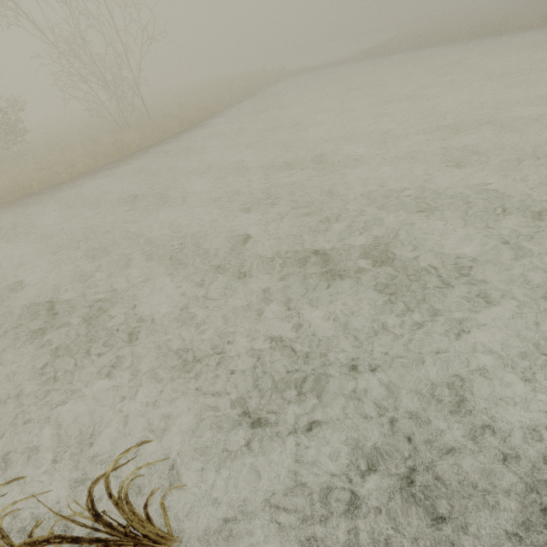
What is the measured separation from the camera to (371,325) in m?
3.78

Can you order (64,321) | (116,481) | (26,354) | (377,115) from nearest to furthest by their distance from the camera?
(116,481) → (26,354) → (64,321) → (377,115)

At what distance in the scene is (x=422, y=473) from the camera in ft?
8.15

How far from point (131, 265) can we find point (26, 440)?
3.51m

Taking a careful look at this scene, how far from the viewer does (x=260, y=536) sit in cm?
237

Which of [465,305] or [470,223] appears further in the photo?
[470,223]

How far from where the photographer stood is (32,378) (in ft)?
13.8

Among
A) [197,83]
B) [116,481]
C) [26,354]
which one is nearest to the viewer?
[116,481]

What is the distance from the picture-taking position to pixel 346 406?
3041mm

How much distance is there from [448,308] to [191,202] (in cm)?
702

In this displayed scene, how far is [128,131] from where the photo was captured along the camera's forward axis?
52.6ft

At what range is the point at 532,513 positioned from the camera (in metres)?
2.17

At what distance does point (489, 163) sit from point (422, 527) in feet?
25.0

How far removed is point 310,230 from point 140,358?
3.96 m

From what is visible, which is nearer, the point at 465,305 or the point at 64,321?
the point at 465,305

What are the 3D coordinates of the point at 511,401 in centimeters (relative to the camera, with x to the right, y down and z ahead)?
(242, 130, 278)

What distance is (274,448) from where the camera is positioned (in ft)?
9.39

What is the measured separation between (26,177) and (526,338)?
1692cm

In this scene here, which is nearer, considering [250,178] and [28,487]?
[28,487]

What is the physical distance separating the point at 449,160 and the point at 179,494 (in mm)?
8797

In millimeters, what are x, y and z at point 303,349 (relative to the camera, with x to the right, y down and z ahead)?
(410, 1021, 3691)

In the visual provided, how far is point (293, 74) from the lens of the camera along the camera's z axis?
2744 centimetres
